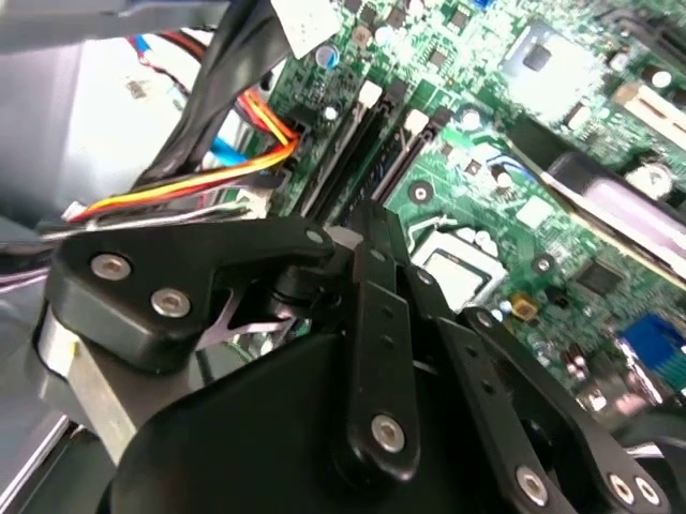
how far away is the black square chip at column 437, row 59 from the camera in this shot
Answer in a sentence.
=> That's 169 millimetres.
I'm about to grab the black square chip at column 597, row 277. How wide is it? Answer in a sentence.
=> I'd estimate 14 millimetres.
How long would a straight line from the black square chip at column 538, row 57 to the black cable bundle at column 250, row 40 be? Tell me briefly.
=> Straight line: 118 millimetres.
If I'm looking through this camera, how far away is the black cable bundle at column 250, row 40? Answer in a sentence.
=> That's 112 millimetres.
